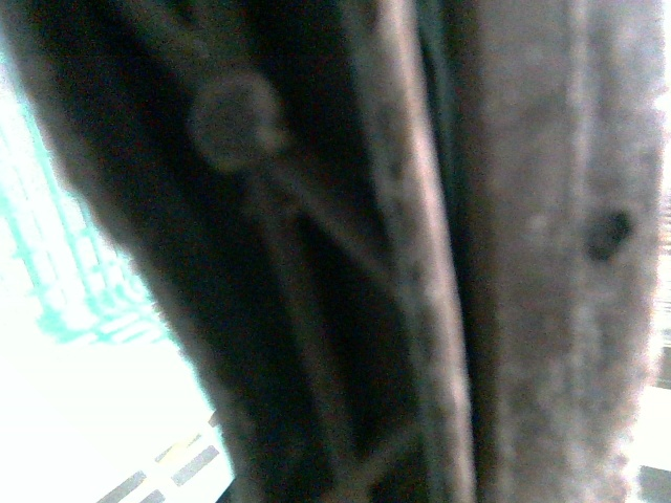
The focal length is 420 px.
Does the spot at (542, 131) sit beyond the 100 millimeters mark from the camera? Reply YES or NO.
NO
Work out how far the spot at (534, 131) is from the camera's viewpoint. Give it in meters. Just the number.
0.058
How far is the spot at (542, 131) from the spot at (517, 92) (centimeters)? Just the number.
0.7
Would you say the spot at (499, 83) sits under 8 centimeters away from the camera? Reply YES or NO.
YES
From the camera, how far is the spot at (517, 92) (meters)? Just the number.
0.057
